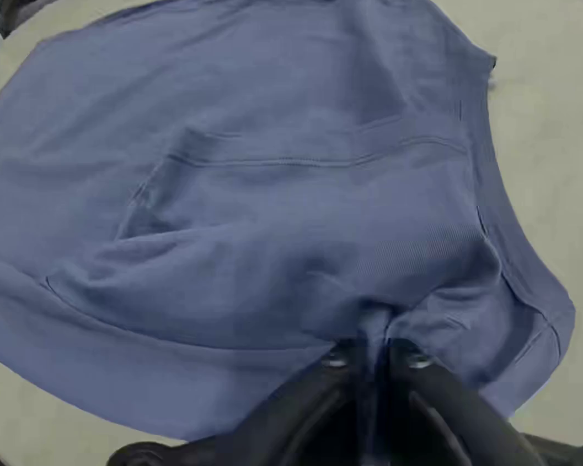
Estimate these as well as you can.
Along the camera's viewing axis, the spot at pixel (237, 25) is 23 centimetres out.
Along the camera's viewing axis, the spot at pixel (240, 101) is 18 centimetres out.
From the lens, the spot at pixel (135, 221) is about 14 centimetres away.
The vector from the spot at pixel (135, 221) to the spot at pixel (240, 101) has a length of 9 centimetres.
Seen from the camera, the spot at pixel (562, 227) lies at a depth of 12 centimetres.
Of the spot at pixel (246, 43) and the spot at pixel (210, 113), the more remote from the camera is the spot at pixel (246, 43).
The camera sees the spot at pixel (285, 111) at a depth of 17 centimetres.
